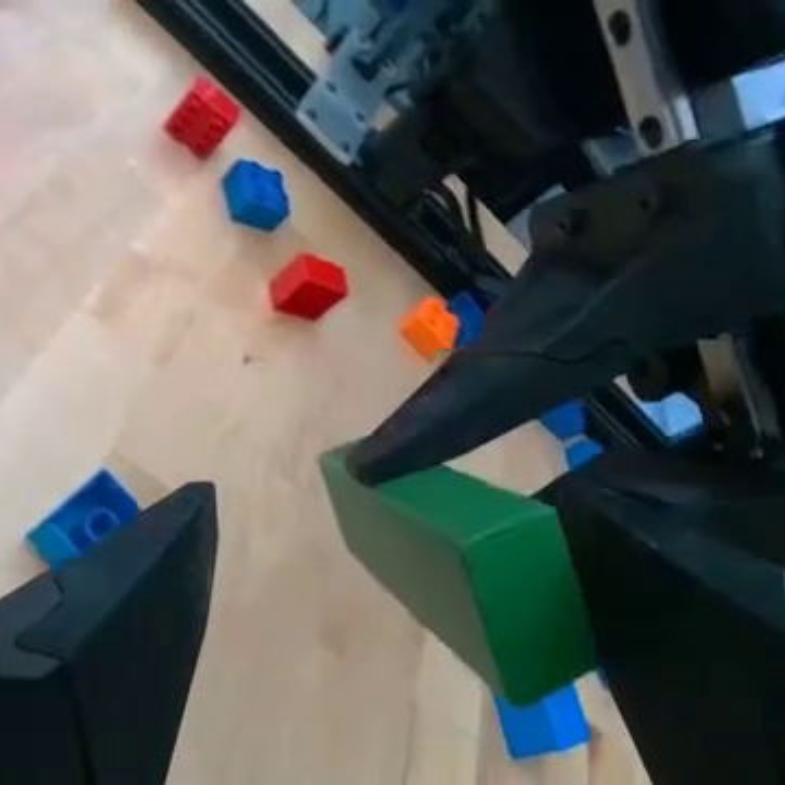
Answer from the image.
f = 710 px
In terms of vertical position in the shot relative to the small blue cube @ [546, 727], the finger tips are further up.
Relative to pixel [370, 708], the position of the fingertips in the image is higher.
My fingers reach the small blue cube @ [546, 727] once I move 106 millimetres to the right, 224 millimetres down and 184 millimetres forward.
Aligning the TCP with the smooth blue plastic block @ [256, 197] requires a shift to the left.
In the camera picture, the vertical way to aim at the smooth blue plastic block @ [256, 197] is up.
